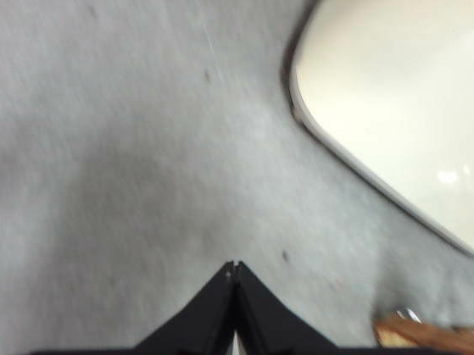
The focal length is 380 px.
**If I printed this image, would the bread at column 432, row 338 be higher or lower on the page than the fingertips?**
In the image, the bread at column 432, row 338 appears lower than the fingertips.

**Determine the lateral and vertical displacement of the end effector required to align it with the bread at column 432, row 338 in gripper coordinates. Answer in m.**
Shift 0.113 m to the right and 0.083 m down.

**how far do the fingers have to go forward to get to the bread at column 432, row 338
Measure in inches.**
2.6 in more.

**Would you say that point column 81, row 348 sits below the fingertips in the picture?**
Yes.

